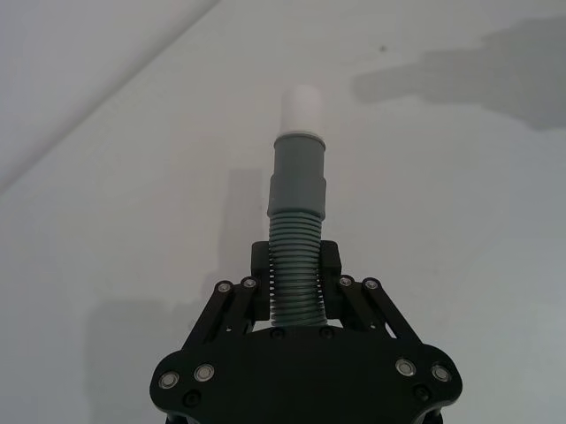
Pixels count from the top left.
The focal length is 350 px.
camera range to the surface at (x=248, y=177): 0.207 metres
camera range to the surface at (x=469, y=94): 0.218 metres
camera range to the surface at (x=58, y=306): 0.187 metres
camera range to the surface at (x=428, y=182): 0.199 metres
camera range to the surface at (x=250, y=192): 0.203 metres
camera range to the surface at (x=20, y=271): 0.195 metres
